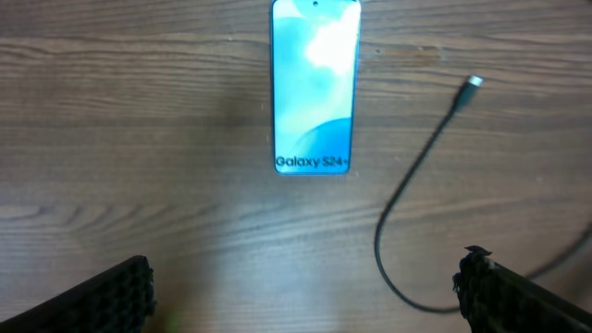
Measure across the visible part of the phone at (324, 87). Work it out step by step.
Actual span ≈ 7.5 cm
Edge pixels: (272, 87), (354, 87)
Apparent span = 354 − 272 = 82 px
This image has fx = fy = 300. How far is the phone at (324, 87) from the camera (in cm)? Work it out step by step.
Distance from the camera = focal length × actual span ÷ apparent span = 300 × 7.5 ÷ 82 = 27.4 cm
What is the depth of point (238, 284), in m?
0.352
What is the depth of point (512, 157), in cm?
31.0
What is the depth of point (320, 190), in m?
0.316
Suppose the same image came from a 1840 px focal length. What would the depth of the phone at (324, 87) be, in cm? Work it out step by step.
Distance from the camera = focal length × actual span ÷ apparent span = 1840 × 7.5 ÷ 82 = 168.3 cm
